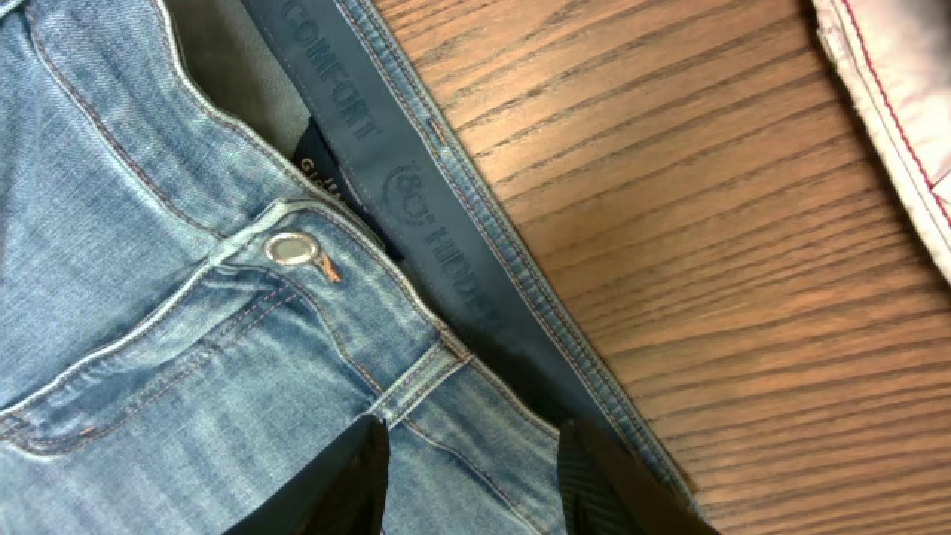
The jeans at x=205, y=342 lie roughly 13.2 cm from the fingertips.
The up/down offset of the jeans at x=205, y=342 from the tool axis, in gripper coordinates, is 3.1 cm down.
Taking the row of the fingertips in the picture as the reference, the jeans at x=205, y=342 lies above it.
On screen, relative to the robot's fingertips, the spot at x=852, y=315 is higher.
